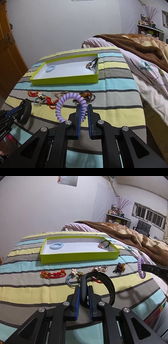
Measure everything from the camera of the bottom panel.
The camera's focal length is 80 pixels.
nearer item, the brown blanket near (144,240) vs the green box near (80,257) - the green box
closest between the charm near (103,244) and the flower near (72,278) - the flower
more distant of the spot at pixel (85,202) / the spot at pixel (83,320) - the spot at pixel (85,202)
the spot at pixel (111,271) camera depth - 24.0 centimeters
